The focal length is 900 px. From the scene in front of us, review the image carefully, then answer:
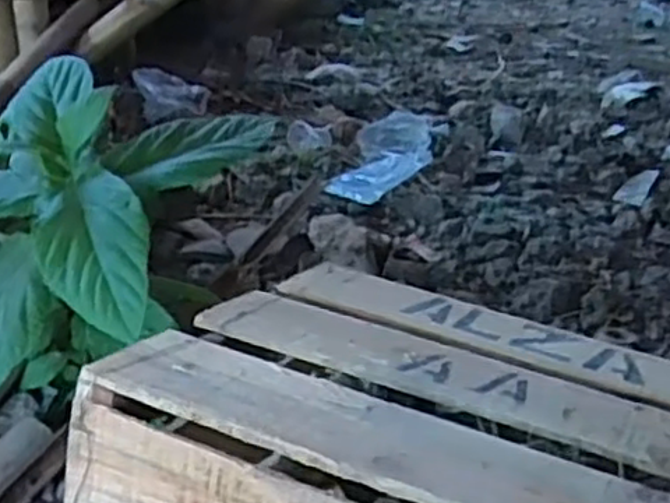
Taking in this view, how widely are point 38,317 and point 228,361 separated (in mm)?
363

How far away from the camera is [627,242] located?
1612mm

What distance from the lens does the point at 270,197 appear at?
1695 millimetres

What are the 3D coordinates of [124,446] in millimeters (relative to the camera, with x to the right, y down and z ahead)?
(-132, 122, 563)

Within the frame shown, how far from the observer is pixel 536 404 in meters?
0.61

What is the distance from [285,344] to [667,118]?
1.80 meters

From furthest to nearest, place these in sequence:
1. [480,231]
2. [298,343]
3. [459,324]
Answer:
[480,231]
[459,324]
[298,343]

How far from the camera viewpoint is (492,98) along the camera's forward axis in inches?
85.46

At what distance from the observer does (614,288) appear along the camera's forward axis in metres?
1.47

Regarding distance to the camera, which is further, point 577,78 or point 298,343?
point 577,78

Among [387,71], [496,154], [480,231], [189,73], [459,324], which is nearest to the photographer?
[459,324]

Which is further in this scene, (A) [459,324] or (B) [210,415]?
(A) [459,324]

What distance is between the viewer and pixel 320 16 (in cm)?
260.6

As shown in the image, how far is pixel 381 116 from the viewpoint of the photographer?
2.02 metres

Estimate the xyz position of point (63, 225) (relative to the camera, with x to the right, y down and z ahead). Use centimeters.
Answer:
(-27.1, -2.6, 89.7)

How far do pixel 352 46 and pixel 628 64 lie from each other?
2.643 feet

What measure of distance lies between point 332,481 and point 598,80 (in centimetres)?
214.7

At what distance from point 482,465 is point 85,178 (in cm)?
61.0

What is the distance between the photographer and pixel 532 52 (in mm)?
2635

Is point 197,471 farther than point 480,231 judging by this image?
No

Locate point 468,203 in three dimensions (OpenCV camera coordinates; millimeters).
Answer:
(254, -92, 1705)

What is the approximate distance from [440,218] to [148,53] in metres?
0.95

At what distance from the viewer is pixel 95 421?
1.869 ft
